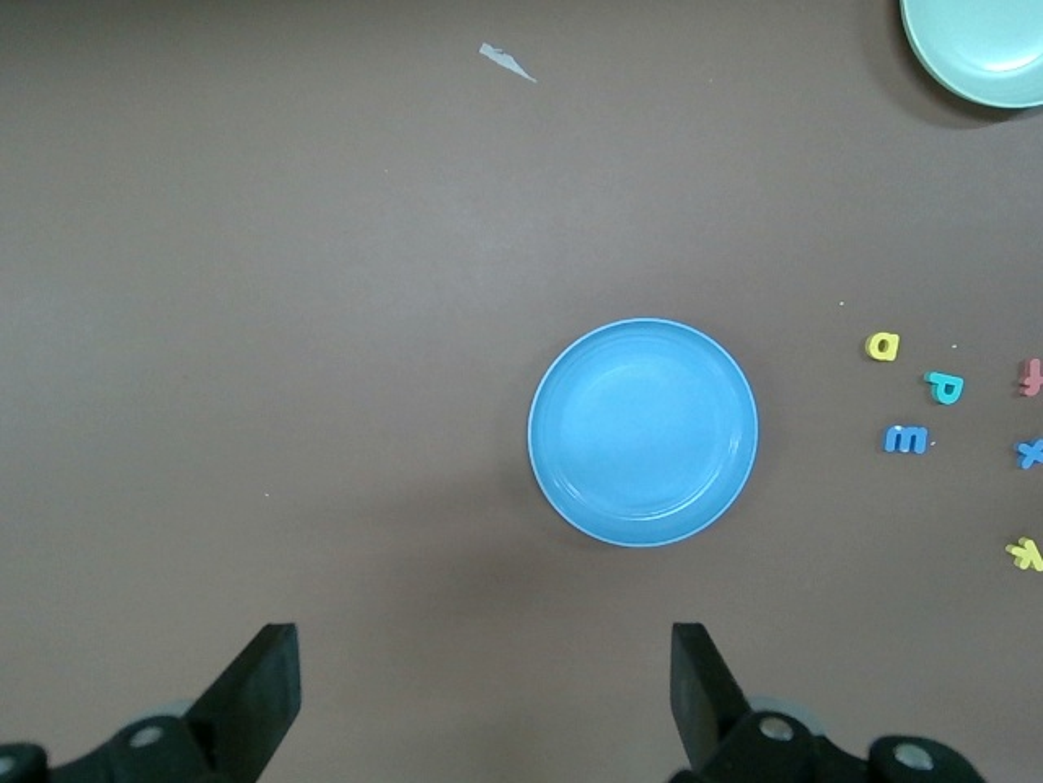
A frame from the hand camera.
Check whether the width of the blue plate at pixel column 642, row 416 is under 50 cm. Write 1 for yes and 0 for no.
1

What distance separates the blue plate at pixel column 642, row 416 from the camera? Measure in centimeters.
about 55.5 cm

